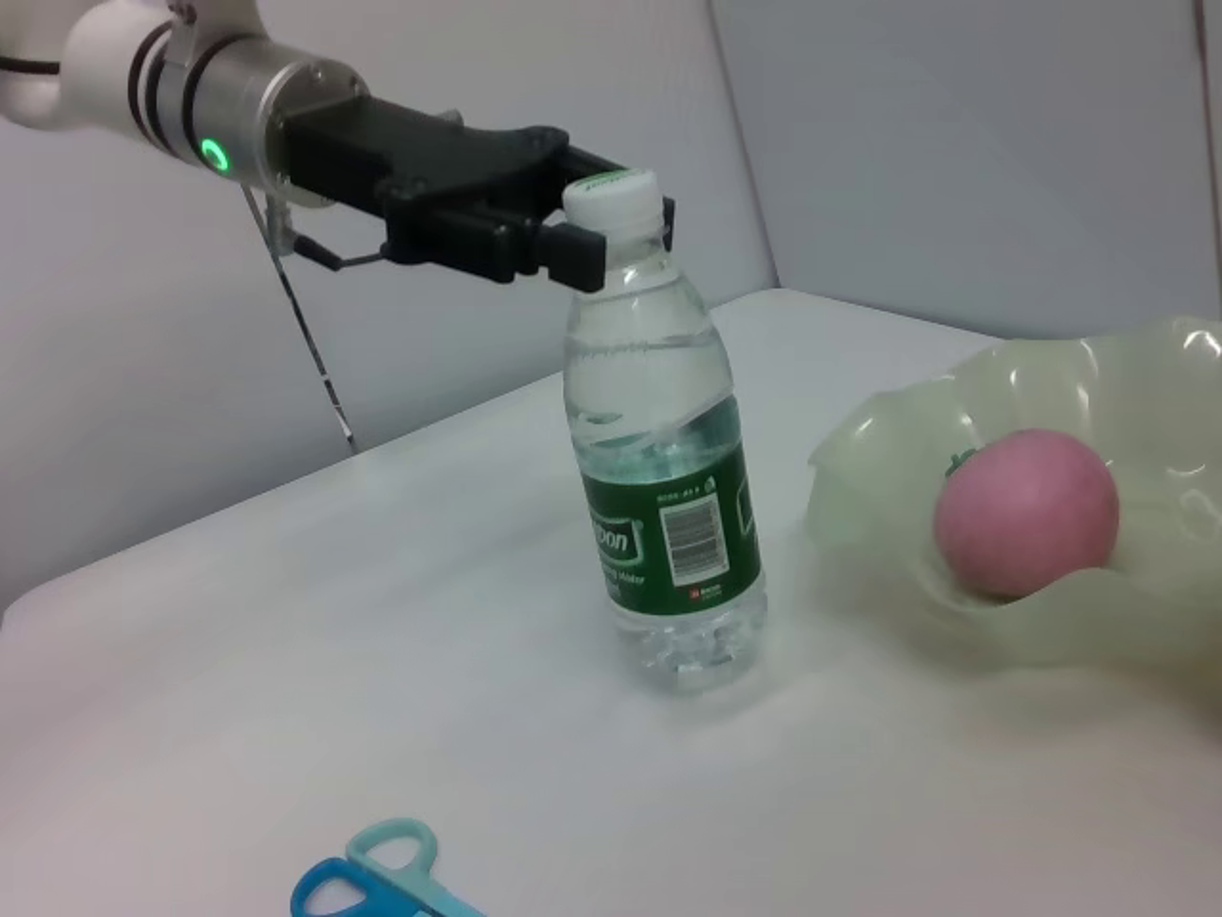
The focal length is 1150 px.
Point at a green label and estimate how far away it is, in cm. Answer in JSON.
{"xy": [676, 543], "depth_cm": 41.6}
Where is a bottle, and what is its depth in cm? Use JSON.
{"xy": [652, 405], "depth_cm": 39.6}
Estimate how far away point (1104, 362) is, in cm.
51.1
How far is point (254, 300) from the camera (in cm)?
78.8
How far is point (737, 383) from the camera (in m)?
0.74
